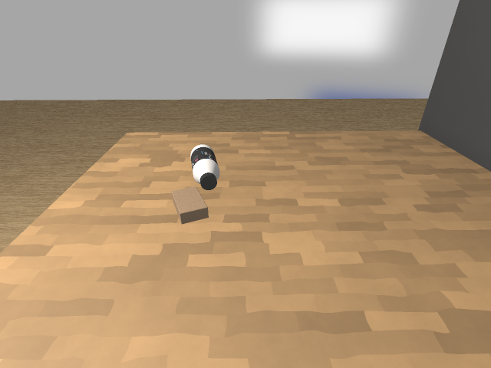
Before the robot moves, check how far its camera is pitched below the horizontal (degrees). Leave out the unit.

30

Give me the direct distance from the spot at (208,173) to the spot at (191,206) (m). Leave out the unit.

0.083

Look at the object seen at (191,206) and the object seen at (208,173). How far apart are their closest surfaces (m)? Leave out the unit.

0.008

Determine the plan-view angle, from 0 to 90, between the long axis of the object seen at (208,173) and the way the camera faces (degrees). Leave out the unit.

13

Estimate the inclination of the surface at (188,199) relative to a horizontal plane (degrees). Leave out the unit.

0

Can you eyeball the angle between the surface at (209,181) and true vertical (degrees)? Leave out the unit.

0

